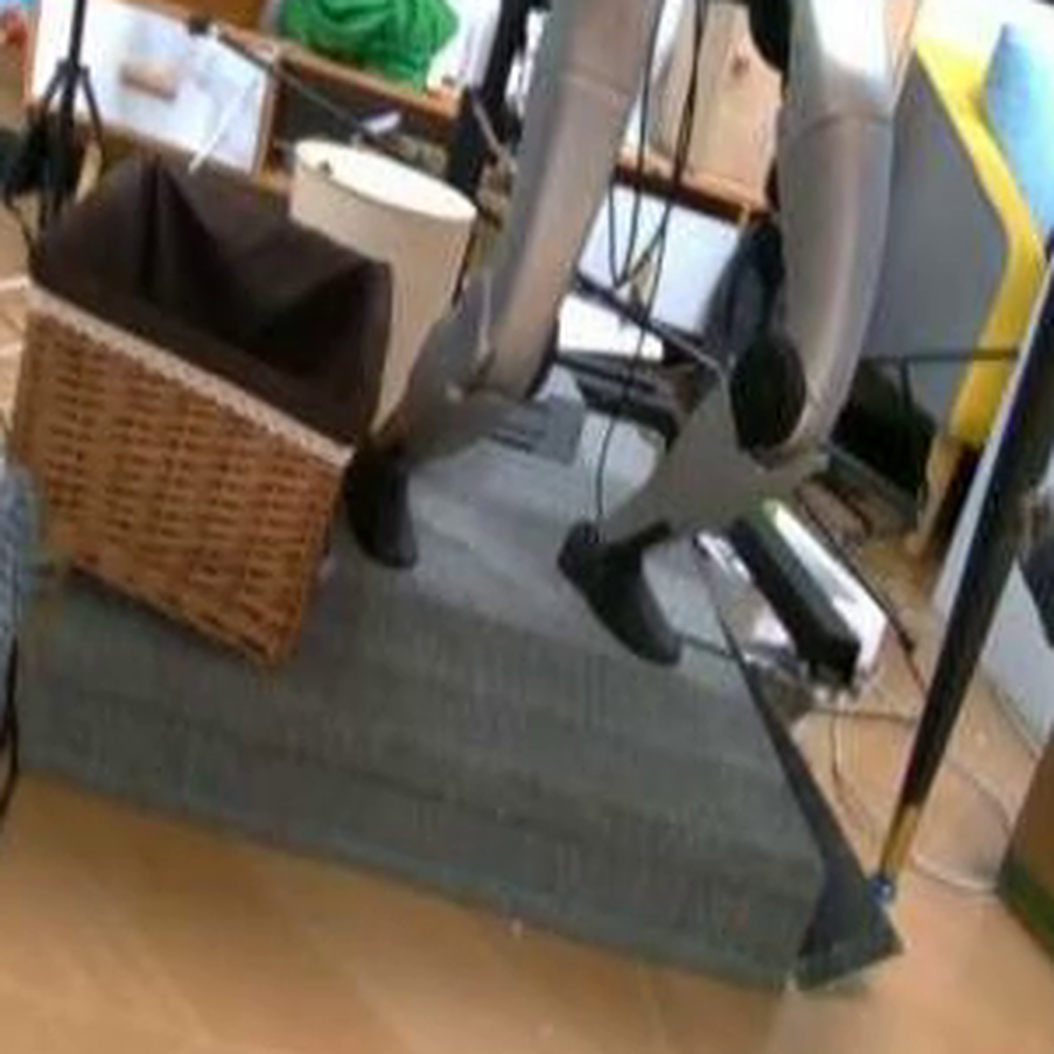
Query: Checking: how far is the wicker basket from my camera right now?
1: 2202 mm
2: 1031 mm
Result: 2
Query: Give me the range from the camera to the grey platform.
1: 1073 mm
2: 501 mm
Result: 1
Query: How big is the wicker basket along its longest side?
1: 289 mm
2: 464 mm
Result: 1
